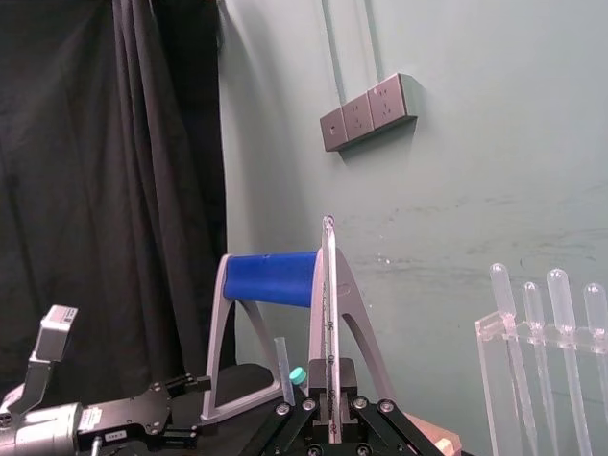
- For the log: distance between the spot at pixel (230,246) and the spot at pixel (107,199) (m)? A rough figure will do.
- 0.51 metres.
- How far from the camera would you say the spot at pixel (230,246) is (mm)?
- 1562 millimetres.
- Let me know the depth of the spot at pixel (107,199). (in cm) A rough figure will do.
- 121 centimetres.
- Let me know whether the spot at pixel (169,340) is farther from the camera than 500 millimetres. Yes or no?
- Yes.
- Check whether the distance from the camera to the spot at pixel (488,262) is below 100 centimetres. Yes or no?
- Yes.
